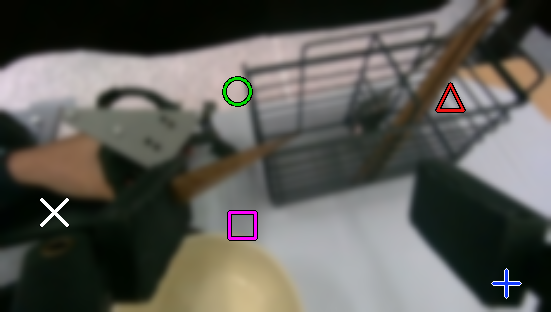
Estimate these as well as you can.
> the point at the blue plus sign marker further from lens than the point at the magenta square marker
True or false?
false
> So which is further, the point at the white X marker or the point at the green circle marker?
the point at the green circle marker
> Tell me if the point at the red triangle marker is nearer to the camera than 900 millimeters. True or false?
true
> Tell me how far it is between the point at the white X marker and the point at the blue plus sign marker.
389 millimeters
